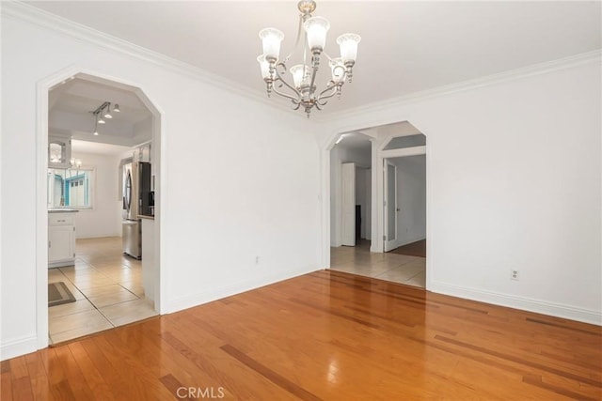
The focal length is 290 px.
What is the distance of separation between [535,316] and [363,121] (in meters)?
3.28

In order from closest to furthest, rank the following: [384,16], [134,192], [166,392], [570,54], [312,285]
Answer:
[166,392]
[384,16]
[570,54]
[312,285]
[134,192]

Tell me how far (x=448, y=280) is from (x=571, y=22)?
291 cm

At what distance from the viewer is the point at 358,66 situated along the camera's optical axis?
3.15 metres

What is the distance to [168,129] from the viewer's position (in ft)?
10.1

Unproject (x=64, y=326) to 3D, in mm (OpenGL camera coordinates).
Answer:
(-2249, -1198, -2713)

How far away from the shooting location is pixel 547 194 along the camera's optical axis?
3.11 meters

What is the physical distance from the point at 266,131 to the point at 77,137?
4.36 metres

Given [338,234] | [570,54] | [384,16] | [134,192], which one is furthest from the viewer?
[338,234]

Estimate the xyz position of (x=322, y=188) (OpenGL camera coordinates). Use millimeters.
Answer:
(385, 222, -5191)

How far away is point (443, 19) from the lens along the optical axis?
2.31 m

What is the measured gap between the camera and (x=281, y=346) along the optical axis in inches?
95.5

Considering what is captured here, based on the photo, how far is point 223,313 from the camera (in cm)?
310

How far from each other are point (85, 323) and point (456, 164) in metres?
4.55

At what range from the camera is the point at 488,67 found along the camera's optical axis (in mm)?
3145

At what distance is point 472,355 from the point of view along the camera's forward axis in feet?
7.47

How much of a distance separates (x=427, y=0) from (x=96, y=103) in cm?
521

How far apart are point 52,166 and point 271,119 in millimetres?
4774

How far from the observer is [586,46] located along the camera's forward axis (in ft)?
8.94

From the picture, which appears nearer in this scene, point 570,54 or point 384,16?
point 384,16

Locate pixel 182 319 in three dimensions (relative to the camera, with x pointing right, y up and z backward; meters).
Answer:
(-1.20, -1.22, -2.90)

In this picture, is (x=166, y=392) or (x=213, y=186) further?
(x=213, y=186)
